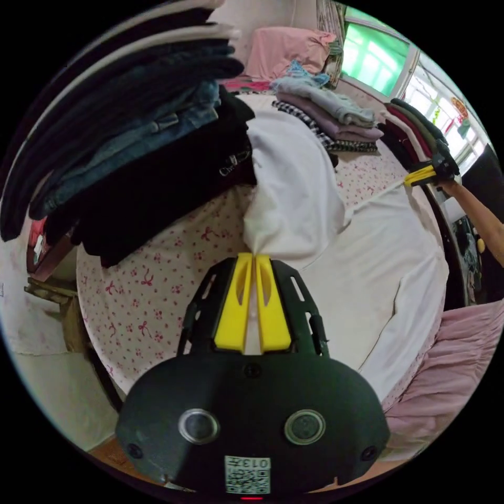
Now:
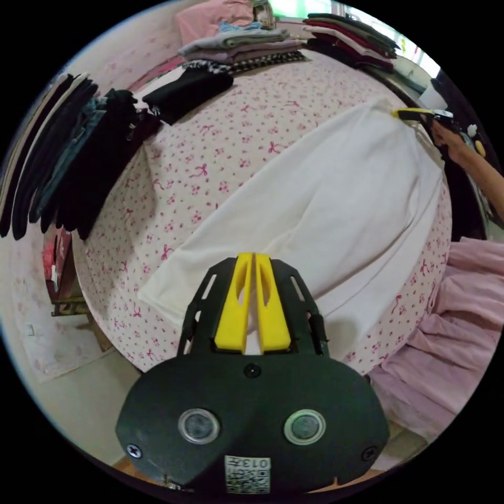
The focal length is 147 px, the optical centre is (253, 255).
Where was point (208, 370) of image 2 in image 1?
on the gripper
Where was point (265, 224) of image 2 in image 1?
[355, 339]
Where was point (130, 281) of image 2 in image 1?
hidden
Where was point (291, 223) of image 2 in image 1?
[368, 338]
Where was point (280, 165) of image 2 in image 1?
[371, 292]
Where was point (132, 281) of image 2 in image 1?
hidden
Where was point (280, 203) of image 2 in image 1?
[366, 324]
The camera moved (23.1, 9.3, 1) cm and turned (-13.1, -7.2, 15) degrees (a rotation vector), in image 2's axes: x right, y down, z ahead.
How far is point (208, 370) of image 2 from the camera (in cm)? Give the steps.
In image 1: it moves with the camera, so can't triangulate
Estimated depth ≈ 4.4 cm
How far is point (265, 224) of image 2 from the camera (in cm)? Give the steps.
In image 1: (355, 339)
Lens distortion: too large to triangulate
Estimated depth ≈ 19.8 cm
